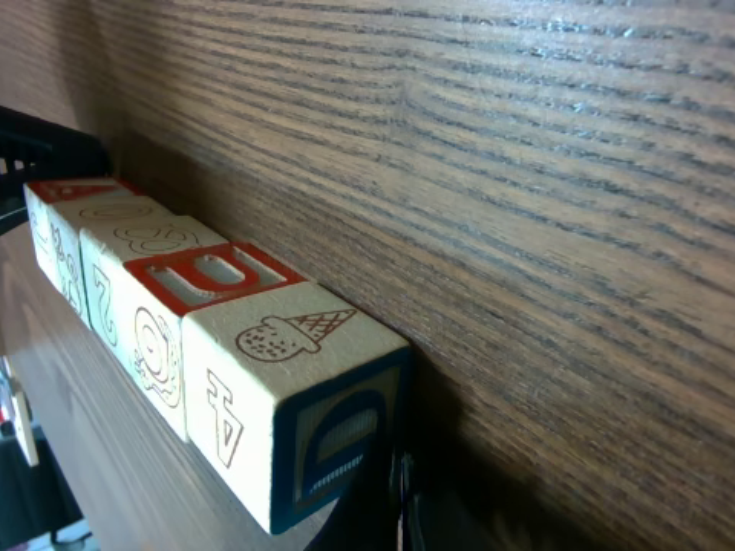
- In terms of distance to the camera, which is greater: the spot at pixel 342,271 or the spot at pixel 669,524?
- The spot at pixel 342,271 is further.
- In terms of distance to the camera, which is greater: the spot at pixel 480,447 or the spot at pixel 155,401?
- The spot at pixel 155,401 is further.
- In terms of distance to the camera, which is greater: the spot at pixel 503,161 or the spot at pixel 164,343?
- The spot at pixel 164,343 is further.
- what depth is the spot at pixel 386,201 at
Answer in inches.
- It's about 3.5in away.
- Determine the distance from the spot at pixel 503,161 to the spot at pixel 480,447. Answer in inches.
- It comes to 1.9in.
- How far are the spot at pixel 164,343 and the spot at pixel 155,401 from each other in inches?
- I get 0.7in.
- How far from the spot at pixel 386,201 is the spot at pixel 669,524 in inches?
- The distance is about 2.5in.
